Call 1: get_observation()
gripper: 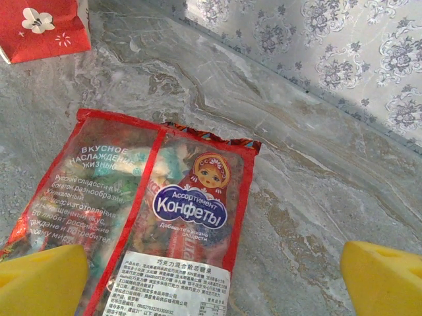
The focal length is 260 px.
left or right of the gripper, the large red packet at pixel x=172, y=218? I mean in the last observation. left
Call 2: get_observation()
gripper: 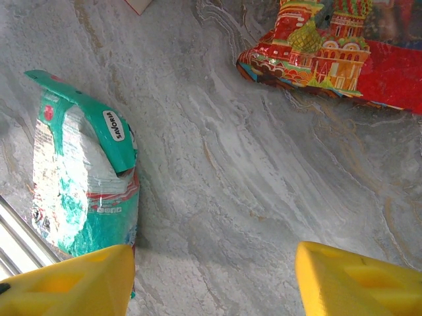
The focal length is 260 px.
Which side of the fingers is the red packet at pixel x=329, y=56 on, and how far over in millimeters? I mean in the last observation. 64 mm to the right
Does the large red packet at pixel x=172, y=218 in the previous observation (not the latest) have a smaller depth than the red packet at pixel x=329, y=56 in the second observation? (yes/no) no
